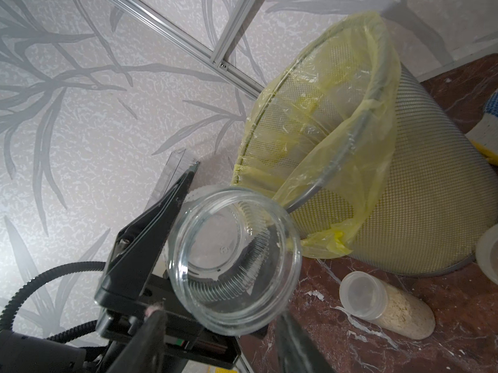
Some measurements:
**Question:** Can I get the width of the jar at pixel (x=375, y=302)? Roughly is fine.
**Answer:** 5 cm

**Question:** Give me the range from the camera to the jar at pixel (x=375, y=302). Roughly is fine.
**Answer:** 27 cm

